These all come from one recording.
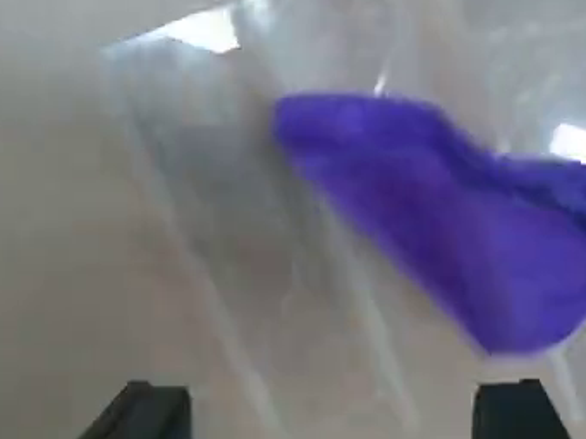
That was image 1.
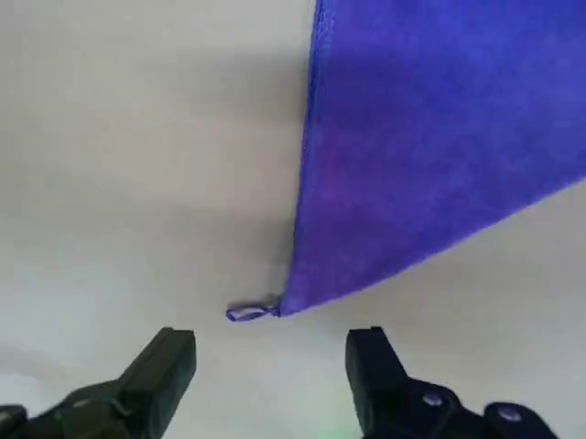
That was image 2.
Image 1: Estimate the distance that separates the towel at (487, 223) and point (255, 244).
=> approx. 7.0 inches
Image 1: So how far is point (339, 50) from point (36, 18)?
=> approx. 7.3 inches
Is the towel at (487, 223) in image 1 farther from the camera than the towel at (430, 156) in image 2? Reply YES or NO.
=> YES
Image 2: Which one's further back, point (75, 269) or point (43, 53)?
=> point (75, 269)
